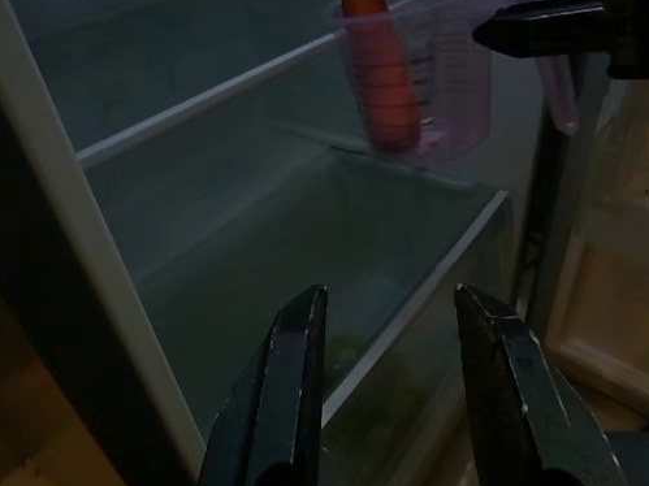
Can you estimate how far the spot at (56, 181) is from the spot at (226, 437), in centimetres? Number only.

13.2

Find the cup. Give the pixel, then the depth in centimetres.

(425, 72), 33.4 centimeters

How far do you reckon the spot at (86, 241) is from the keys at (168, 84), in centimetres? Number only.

Not in this picture.

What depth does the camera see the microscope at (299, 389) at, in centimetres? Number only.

Not in the image.

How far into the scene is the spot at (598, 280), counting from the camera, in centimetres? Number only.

57.5

